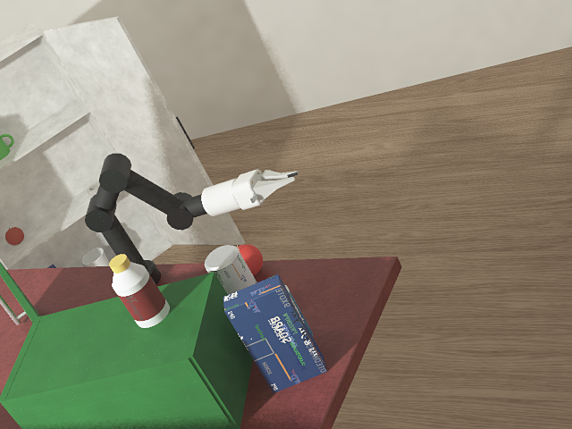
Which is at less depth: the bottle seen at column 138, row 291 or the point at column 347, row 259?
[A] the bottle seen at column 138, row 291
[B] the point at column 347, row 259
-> [A] the bottle seen at column 138, row 291
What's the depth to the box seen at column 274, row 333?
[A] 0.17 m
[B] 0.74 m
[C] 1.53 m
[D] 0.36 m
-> [C] 1.53 m
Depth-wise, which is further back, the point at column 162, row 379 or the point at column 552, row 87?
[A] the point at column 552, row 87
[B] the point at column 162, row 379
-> [A] the point at column 552, row 87
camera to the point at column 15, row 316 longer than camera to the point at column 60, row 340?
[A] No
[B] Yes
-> [B] Yes
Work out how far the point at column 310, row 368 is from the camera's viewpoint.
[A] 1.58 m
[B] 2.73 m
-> [A] 1.58 m
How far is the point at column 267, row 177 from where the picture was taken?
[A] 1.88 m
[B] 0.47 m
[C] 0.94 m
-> [A] 1.88 m
